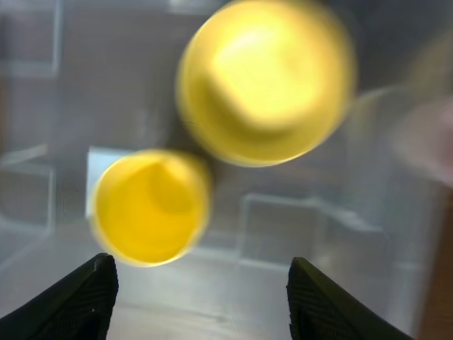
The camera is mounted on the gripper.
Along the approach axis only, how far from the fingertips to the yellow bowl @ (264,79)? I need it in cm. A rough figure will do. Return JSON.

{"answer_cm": 19}

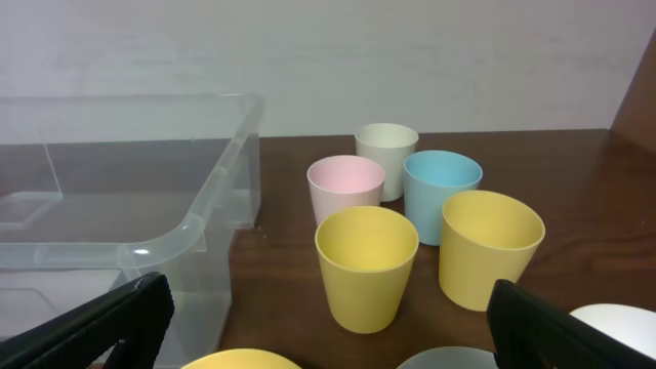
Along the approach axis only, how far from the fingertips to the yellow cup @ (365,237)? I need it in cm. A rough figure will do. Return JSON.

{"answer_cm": 17}

